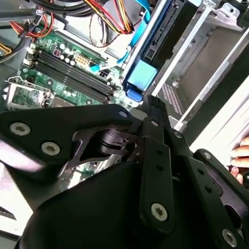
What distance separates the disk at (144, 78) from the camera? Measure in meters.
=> around 0.217 m
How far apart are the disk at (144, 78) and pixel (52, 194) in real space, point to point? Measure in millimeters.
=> around 168 mm
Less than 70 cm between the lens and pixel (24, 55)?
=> yes
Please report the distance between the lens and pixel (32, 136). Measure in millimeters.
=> around 74 mm
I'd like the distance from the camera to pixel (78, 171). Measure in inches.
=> around 18.6 in
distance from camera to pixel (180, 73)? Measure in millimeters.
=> around 363 mm
